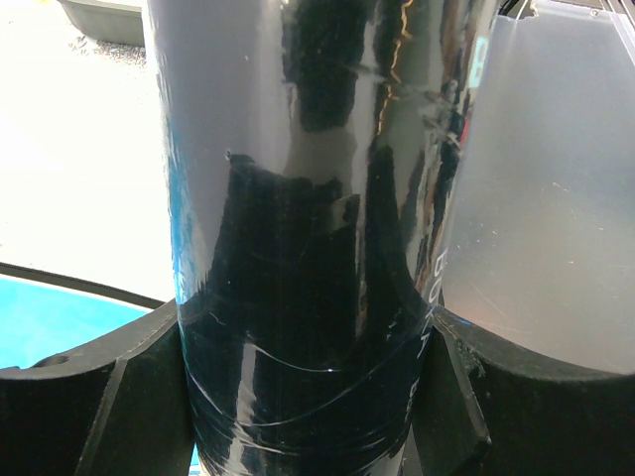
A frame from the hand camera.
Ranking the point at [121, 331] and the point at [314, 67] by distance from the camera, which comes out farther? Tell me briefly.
Looks like the point at [121, 331].
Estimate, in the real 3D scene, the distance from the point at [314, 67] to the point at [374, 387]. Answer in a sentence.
I get 6.8 cm.
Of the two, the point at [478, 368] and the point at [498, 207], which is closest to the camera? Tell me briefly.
Looks like the point at [478, 368].
